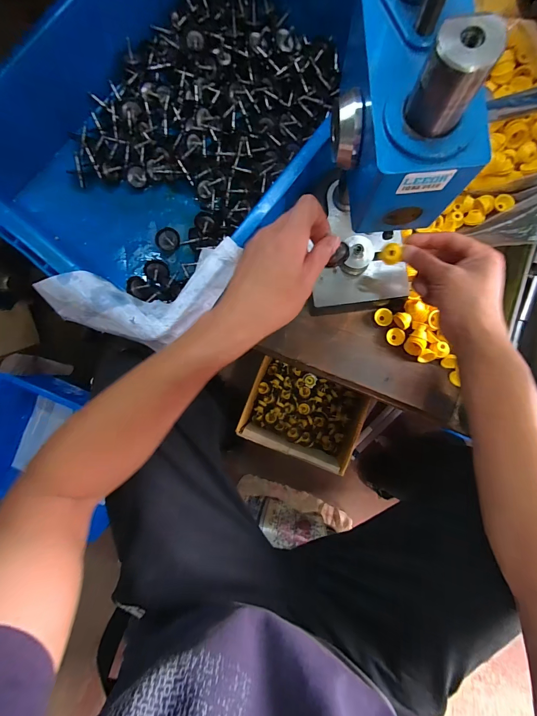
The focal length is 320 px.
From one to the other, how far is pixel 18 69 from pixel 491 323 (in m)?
0.57

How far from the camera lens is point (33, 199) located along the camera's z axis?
448mm

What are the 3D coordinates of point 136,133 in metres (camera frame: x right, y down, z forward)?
(-0.190, -0.323, 0.458)

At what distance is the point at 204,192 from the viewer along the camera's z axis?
44.8 centimetres

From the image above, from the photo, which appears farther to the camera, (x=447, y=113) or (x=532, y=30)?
(x=532, y=30)

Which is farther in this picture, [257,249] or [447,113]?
[257,249]

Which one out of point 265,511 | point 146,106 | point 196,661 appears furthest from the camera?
point 265,511

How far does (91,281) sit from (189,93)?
33.1cm

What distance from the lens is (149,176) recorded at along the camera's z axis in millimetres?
458

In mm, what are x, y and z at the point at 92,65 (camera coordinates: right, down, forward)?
(-235, -391, 426)

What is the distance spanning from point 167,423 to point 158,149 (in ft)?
1.30

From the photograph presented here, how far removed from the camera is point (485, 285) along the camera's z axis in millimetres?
303

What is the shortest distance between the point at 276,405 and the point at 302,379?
92mm

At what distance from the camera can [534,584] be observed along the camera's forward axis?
0.27 m

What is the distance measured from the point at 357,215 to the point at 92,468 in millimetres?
315

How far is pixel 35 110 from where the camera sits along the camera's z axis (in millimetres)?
398

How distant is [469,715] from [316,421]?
0.81 metres

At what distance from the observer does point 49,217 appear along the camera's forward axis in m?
0.46

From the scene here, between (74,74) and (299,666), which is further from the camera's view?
(74,74)

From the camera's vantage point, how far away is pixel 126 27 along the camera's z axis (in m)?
0.43

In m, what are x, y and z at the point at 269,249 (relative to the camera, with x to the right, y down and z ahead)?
(0.001, -0.089, 0.260)

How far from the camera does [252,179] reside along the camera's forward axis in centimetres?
44.5

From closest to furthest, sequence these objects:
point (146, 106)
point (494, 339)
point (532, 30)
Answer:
point (494, 339), point (532, 30), point (146, 106)
